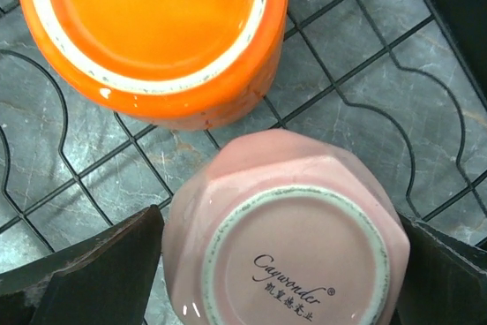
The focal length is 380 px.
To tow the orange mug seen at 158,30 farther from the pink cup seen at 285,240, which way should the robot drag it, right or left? Left.
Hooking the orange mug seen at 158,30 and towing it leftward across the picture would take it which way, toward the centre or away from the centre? Away from the centre.
